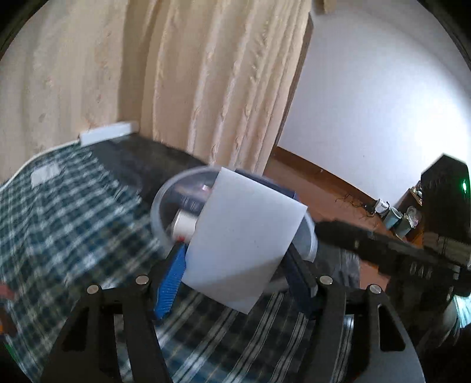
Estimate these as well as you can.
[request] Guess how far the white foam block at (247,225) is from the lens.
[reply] 10.5 centimeters from the camera.
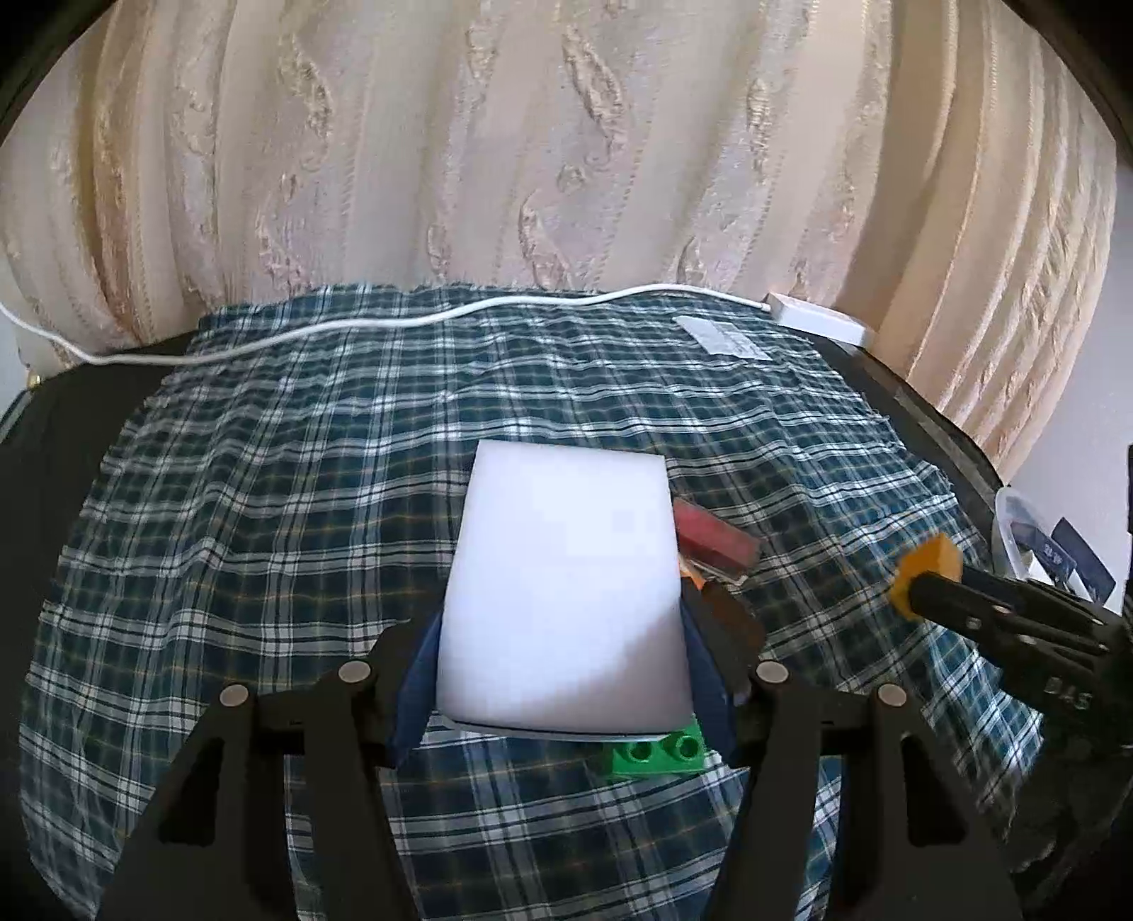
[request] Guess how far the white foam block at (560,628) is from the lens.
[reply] 9.7 centimeters from the camera.
